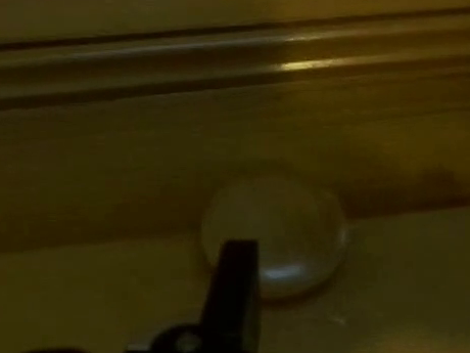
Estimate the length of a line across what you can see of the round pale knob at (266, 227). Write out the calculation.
Actual span: about 4.6 cm
Edge pixels: (214, 195), (337, 270)
Apparent span = sqrt((337 - 214)^2 + (270 - 195)^2) = 144 px
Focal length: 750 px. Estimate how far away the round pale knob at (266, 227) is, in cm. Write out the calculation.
Depth = focal length * actual span / apparent span = 750 * 4.6 / 144 = 24.0 cm
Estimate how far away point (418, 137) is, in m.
0.28
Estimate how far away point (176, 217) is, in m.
0.25
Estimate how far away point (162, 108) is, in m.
0.28
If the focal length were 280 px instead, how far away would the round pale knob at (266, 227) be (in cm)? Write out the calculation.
Depth = focal length * actual span / apparent span = 280 * 4.6 / 144 = 8.9 cm
